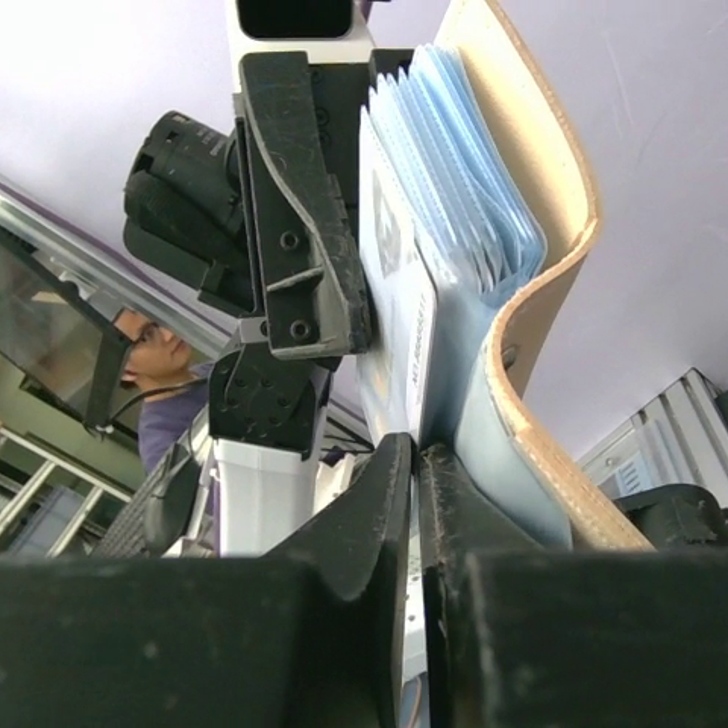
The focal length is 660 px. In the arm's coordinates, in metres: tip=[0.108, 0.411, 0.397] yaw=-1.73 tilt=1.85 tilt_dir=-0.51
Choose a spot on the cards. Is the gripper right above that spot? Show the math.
Cards: at (398, 304)
Going straight down, the gripper lands: right of the image
Offset right in the image ≈ 0.024 m, after correcting for the viewing angle (in raw pixels, the point is left of the landing spot)
Offset up in the image ≈ 0.005 m
Image right, in the arm's axes = (cos(yaw), sin(yaw)) = (cos(-1.73), sin(-1.73)) = (-0.159, -0.987)
Image up, in the arm's axes = (-sin(yaw), cos(yaw)) = (0.987, -0.159)
Move = offset right · image right + offset up · image up = 0.024 · (-0.159, -0.987) + 0.005 · (0.987, -0.159) = (0.001, -0.024) m
New position = tip + move = (0.108, 0.411) + (0.001, -0.024) = (0.109, 0.387) m
Length of the move = √(0.001² + (-0.024)²) = 0.024 m
Lined up (within 0.02 m)? 0.024 ≥ 0.02, so no
